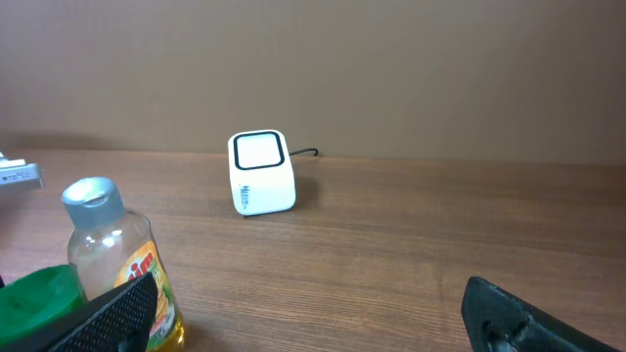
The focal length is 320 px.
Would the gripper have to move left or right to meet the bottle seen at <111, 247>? Left.
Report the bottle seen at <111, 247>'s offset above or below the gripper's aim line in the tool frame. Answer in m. Down 0.063 m.
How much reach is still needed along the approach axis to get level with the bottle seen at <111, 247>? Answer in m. 0.101 m.
